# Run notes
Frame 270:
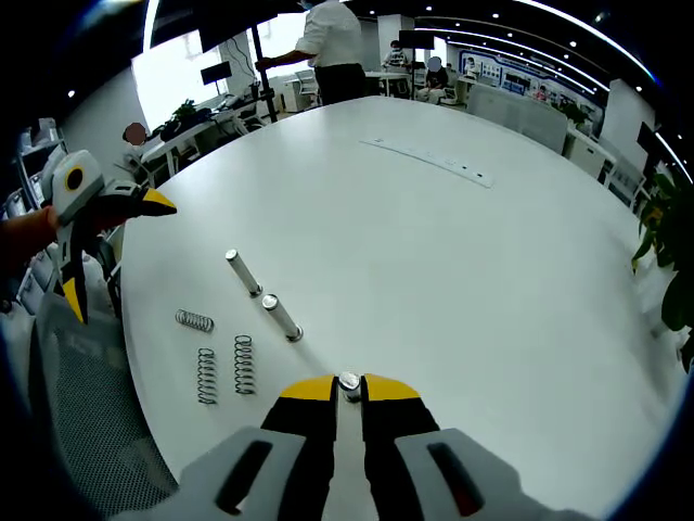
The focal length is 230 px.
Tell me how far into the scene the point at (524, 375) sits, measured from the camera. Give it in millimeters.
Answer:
~145 mm
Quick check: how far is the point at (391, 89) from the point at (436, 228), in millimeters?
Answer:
~4074 mm
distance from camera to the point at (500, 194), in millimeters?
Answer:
~309 mm
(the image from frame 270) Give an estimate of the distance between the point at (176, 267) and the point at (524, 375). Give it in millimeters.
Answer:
~435 mm
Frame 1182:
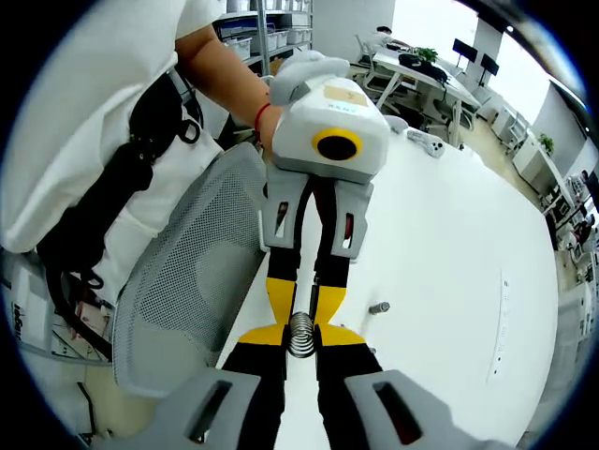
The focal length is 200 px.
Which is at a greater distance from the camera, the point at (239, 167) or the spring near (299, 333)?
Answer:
The point at (239, 167)
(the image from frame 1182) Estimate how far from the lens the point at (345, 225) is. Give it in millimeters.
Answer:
~147 mm
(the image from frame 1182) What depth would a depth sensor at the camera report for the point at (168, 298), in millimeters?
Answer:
~234 mm
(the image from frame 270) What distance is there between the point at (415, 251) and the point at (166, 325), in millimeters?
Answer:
~308 mm
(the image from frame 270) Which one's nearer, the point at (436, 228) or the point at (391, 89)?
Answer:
The point at (436, 228)
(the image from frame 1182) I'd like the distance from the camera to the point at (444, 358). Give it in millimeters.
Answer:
~241 mm
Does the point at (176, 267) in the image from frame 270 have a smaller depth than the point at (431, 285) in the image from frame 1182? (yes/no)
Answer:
Yes
